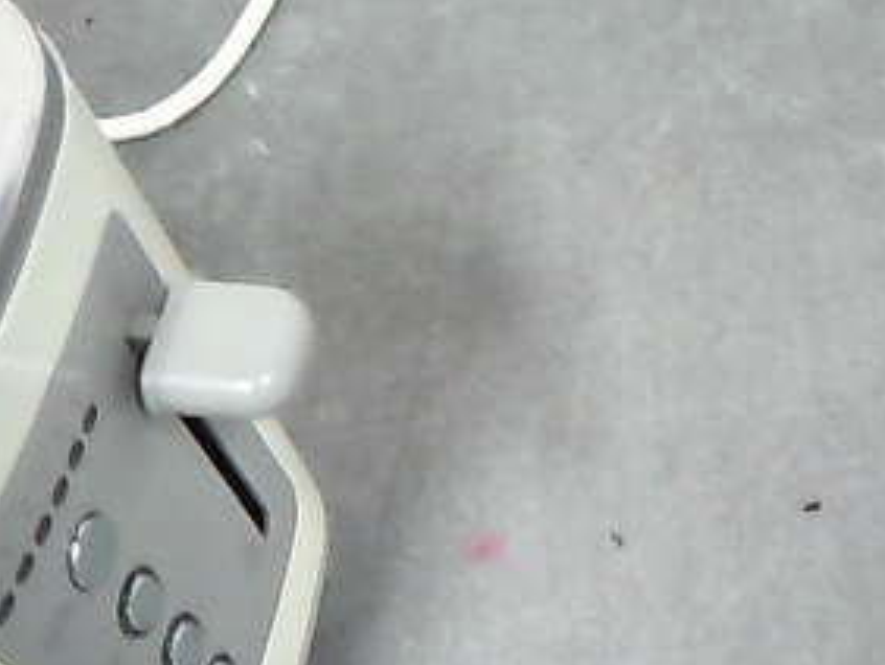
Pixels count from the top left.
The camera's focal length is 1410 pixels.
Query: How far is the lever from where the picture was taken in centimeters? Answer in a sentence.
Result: That's 26.0cm.
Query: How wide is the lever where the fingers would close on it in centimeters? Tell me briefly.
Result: Just about 2.9cm.
